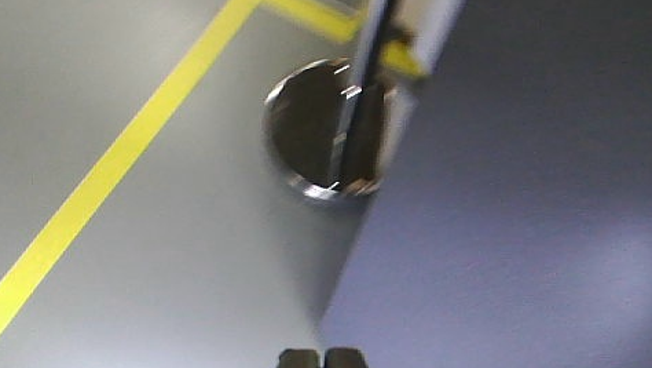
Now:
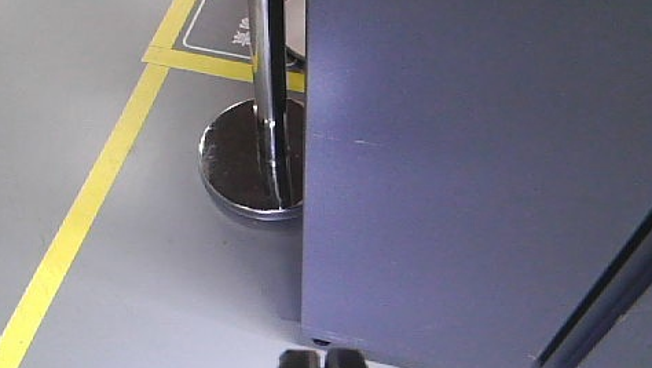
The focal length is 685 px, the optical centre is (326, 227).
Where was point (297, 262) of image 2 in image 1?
[342, 257]
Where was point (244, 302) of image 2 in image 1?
[276, 286]
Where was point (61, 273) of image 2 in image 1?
[95, 203]
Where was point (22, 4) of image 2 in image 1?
out of view
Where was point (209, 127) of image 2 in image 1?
[289, 79]
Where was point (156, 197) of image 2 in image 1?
[211, 145]
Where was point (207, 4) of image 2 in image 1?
out of view
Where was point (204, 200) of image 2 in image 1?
[260, 162]
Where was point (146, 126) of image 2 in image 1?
[218, 62]
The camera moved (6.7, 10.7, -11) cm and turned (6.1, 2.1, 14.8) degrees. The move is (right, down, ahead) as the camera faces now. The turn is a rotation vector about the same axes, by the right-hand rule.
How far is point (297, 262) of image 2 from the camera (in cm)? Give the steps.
Same point in image 1: (342, 257)
Lens distortion: small
Corrected for the turn = (342, 257) rotated by (-6.1, -2.1, -14.8) degrees = (334, 328)
Disparity in y = 328 - 262 = 66 px
Pixels from centre = 328 - 227 = 101 px
Depth = (focal length * move down - pixels from centre * move ahead) / disparity = (685 * 10.7 - 101 * (-11)) / 66 = (7329.5 - (-1111)) / 66 = 8440.5 / 66 = 127.9 cm
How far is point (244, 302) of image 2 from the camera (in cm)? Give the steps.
Same point in image 1: (276, 286)
Lens distortion: small
Corrected for the turn = (276, 286) rotated by (-6.1, -2.1, -14.8) degrees = (277, 374)
Disparity in y = 374 - 302 = 72 px
Pixels from centre = 374 - 227 = 147 px
Depth = (focal length * move down - pixels from centre * move ahead) / disparity = (685 * 10.7 - 147 * (-11)) / 72 = (7329.5 - (-1617)) / 72 = 8946.5 / 72 = 124.3 cm
